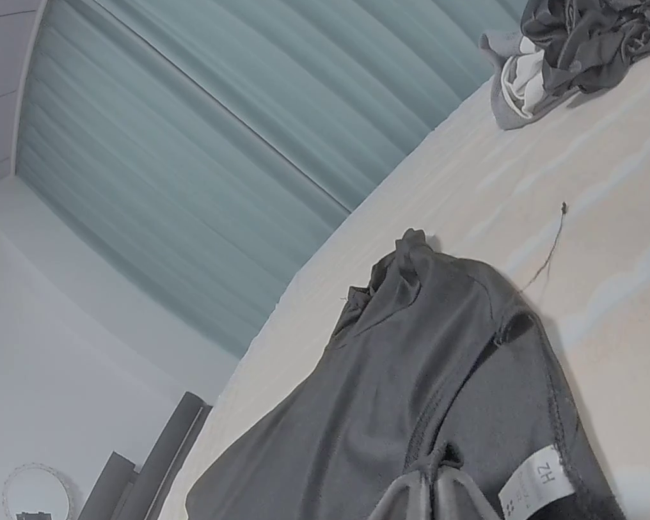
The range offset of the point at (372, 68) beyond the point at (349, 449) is 124.0 cm.
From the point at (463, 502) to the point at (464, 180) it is 38.9 cm.
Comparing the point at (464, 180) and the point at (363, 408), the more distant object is the point at (464, 180).
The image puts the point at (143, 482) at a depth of 181.9 cm.
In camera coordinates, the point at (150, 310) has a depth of 250.7 cm.
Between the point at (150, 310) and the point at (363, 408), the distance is 268.6 cm.
